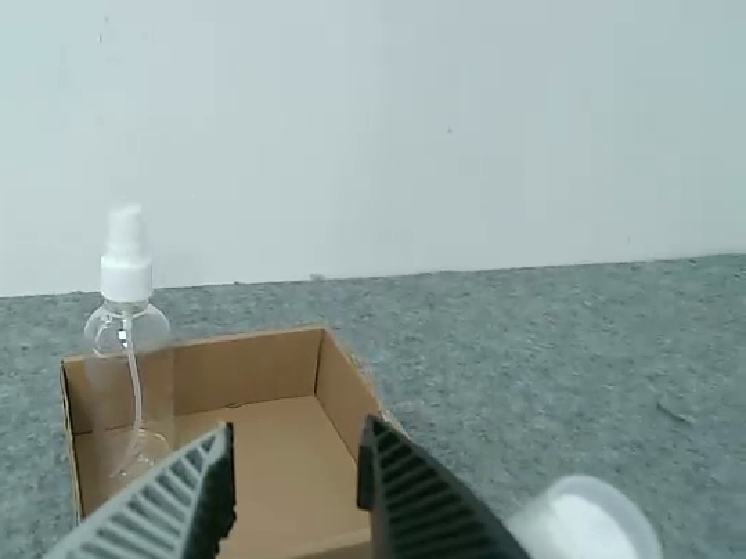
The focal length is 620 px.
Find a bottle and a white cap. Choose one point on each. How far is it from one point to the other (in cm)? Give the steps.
Bottle: at (129, 363), depth ≈ 29.5 cm
White cap: at (126, 263), depth ≈ 27.1 cm
Offset across the image ≈ 4.5 cm
Depth offset = 29.5 - 27.1 = 2.4 cm
Total distance = sqrt(offset across the image^2 + depth offset^2) = sqrt(4.5^2 + 2.4^2) = 5.1 cm
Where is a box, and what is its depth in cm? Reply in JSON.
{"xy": [295, 397], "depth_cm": 40.2}
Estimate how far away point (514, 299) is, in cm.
55.2
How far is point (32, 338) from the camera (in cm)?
42.8
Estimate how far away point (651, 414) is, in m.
0.434
